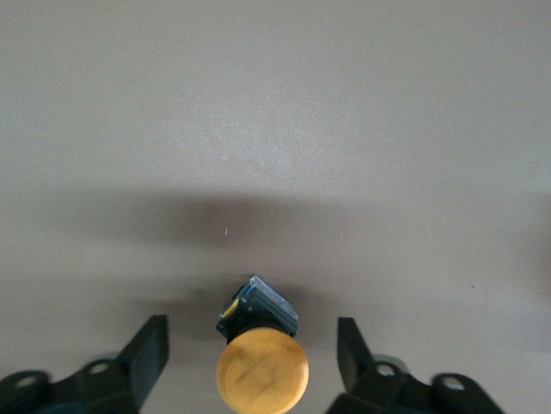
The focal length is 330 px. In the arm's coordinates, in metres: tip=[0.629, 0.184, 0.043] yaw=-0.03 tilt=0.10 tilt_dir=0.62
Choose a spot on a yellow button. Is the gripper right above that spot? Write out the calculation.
Yellow button: pixel (263, 366)
Going straight down, the gripper lands at: (255, 329)
Error right in the image ≈ 0.003 m
Error up in the image ≈ -0.002 m
Image right, in the arm's axes = (cos(yaw), sin(yaw)) = (cos(-0.03), sin(-0.03)) = (1.000, -0.030)
Image up, in the arm's axes = (-sin(yaw), cos(yaw)) = (0.030, 1.000)
Move = error right · image right + error up · image up = 0.003 · (1.000, -0.030) + (-0.002) · (0.030, 1.000) = (0.003, -0.002) m
Goal = tip + move = (0.629, 0.184) + (0.003, -0.002) = (0.632, 0.182) m
Length of the move = √(0.003² + (-0.002)²) = 0.004 m
Lined up (within 0.02 m)? 0.004 < 0.02, so yes
